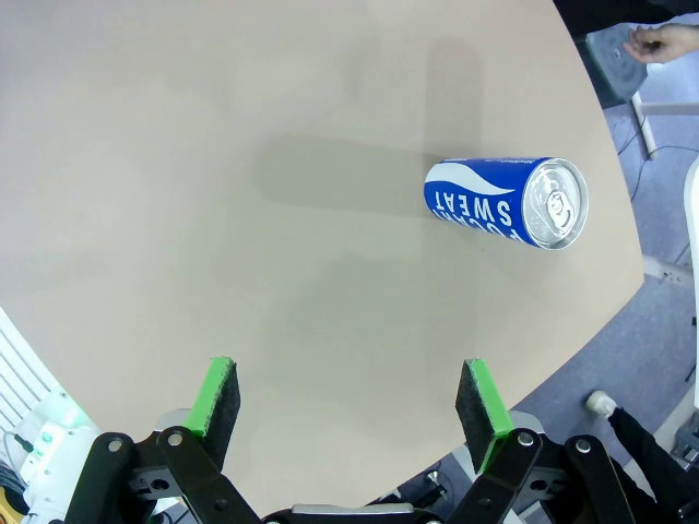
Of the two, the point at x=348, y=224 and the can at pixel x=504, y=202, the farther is the point at x=348, y=224.
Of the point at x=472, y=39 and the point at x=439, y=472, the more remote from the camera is the point at x=439, y=472.
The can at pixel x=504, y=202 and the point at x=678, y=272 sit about 0.73 m from each other.
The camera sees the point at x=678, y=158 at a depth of 1.49 m.
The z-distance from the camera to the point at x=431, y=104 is 0.30 m.
